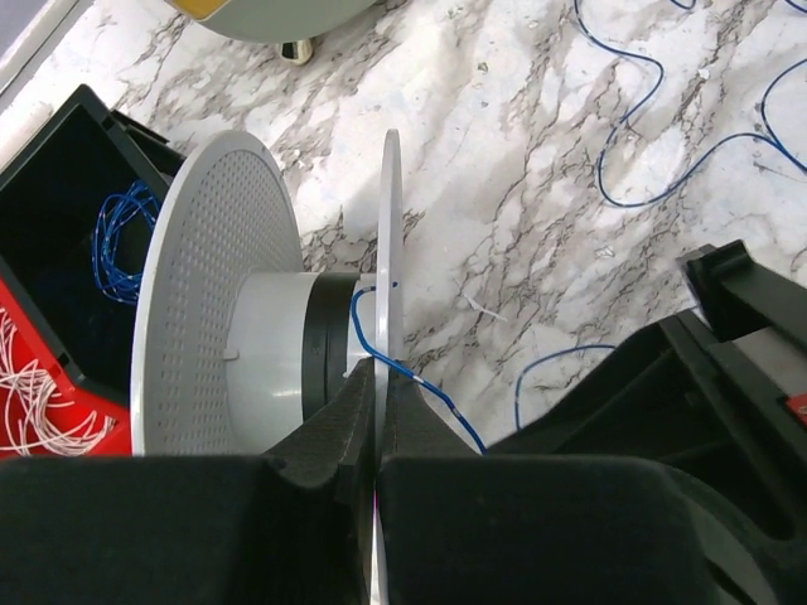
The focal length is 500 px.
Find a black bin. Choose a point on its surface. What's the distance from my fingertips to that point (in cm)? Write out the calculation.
Where the fingertips would meet: pixel (385, 371), depth: about 14.9 cm
Black bin: pixel (91, 151), depth: about 32.4 cm
Forward = object depth - fingertip depth = 32.4 - 14.9 = 17.5 cm
Right of the fingertips: about -20.3 cm
Down from the fingertips: about -12.3 cm
Distance = sqrt(forward^2 + right^2 + down^2) = sqrt(17.5^2 + (-20.3)^2 + (-12.3)^2) = 29.5 cm
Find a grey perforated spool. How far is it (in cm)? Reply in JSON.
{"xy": [225, 227], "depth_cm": 17.6}
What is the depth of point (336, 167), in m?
0.343
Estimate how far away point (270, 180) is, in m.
0.220
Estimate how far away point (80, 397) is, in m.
0.289
